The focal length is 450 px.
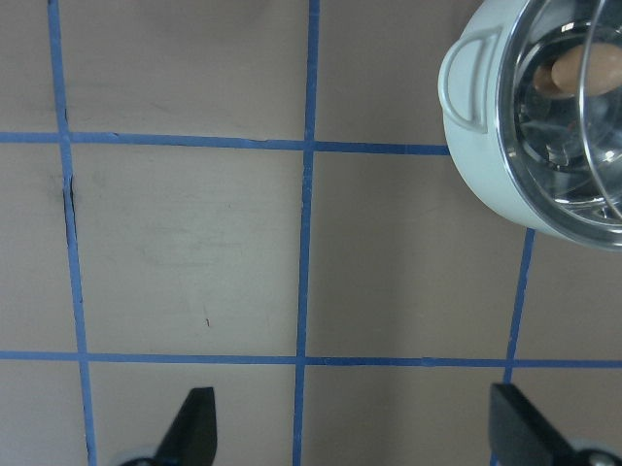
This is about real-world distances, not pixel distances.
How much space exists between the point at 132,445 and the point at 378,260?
358mm

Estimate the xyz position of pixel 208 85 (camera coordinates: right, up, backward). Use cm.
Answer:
(-10.2, 14.0, -43.1)

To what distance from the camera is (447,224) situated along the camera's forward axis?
47.2 centimetres

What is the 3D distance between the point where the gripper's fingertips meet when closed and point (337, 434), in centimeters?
40.9

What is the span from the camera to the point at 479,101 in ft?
1.082

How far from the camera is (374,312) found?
1.615ft

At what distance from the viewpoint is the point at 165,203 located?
1.498ft

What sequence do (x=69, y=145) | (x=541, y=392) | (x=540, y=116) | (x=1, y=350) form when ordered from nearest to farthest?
(x=540, y=116)
(x=69, y=145)
(x=1, y=350)
(x=541, y=392)

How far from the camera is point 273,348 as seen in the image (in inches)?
19.63

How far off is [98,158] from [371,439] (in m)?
0.433

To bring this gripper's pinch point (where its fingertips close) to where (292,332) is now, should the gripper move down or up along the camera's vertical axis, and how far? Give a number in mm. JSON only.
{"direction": "down", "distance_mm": 52}

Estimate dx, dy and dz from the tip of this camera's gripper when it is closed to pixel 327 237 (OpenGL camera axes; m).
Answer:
(0.000, 0.053, -0.310)

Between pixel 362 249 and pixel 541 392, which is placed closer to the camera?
pixel 362 249

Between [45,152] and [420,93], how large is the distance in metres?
0.373

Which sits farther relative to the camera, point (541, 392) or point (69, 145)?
point (541, 392)

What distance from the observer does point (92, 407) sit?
0.509 meters

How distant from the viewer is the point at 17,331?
484 millimetres

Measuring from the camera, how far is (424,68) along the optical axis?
433 mm

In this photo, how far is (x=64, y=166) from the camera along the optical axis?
0.444 m

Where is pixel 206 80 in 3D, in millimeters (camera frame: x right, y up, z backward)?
(-104, 146, -430)

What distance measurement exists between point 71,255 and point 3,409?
20.7 cm

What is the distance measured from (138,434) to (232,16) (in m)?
0.465

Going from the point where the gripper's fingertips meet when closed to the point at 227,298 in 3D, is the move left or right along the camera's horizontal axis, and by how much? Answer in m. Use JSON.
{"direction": "left", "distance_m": 0.106}

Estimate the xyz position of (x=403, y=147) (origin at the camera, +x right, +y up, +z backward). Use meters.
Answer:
(0.089, 0.086, -0.451)

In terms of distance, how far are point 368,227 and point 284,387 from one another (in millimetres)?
208

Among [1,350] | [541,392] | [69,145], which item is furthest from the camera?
[541,392]
